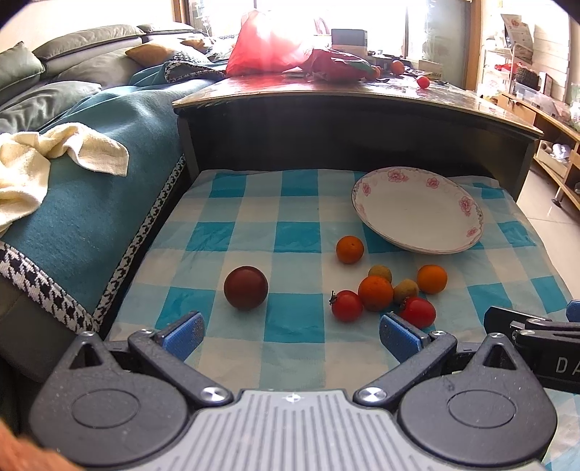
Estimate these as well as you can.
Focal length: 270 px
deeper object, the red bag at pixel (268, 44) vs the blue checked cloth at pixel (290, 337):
the red bag
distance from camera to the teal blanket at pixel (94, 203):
23 cm
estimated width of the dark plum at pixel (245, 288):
4 cm
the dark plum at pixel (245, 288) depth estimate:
24 cm
